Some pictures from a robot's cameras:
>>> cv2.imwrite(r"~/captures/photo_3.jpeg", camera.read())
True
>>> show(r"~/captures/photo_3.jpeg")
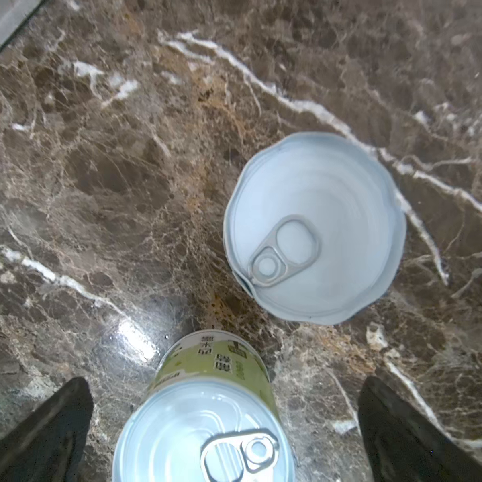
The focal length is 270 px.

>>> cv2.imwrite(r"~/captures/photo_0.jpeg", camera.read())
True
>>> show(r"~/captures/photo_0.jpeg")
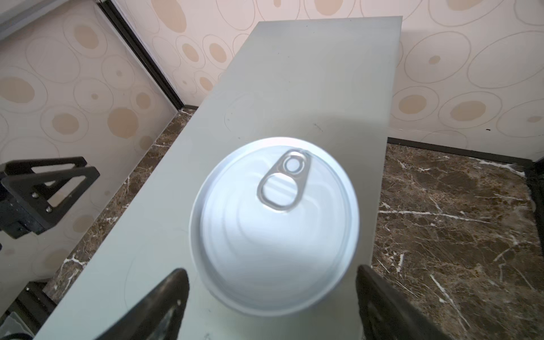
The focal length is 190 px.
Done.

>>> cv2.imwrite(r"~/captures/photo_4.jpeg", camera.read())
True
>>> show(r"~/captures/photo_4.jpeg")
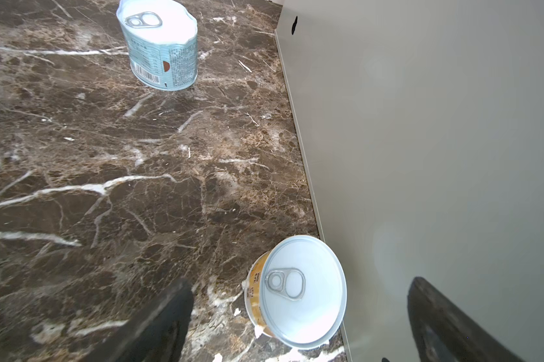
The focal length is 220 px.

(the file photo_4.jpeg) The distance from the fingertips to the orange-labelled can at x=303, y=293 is 9.0 cm.
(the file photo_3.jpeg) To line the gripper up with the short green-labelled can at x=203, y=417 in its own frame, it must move 2.3 cm down.
